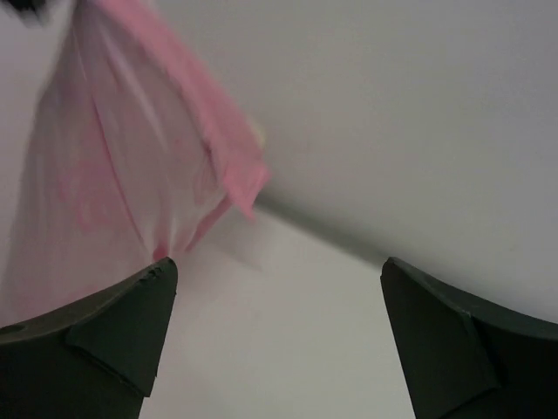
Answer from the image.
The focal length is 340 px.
Which object, point (x=184, y=341) or point (x=207, y=404), has more distance to the camera? Answer in JSON. Answer: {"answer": "point (x=184, y=341)"}
What is the distance between the camera and point (x=397, y=128)? Report lengths in cm. Answer in JSON. Answer: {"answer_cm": 52.7}
In three-dimensional space, how far apart are point (x=67, y=319) and point (x=397, y=128)? Report lengths in cm. Answer in JSON. Answer: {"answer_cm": 52.2}
how far between point (x=432, y=291) and point (x=404, y=343)
Report lengths in cm. Answer in JSON. Answer: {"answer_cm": 3.2}
